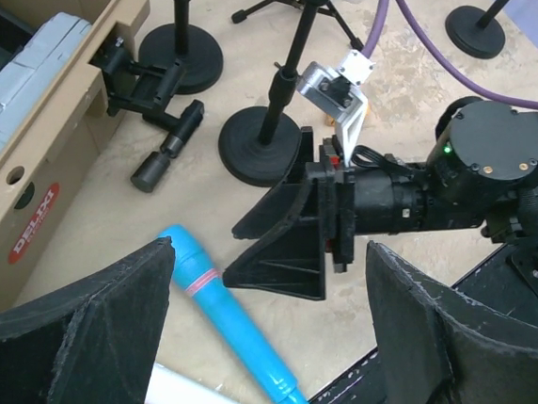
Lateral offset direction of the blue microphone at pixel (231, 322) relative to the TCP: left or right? left
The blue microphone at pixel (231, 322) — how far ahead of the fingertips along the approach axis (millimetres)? around 80 mm
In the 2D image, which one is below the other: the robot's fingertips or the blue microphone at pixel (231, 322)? the blue microphone at pixel (231, 322)
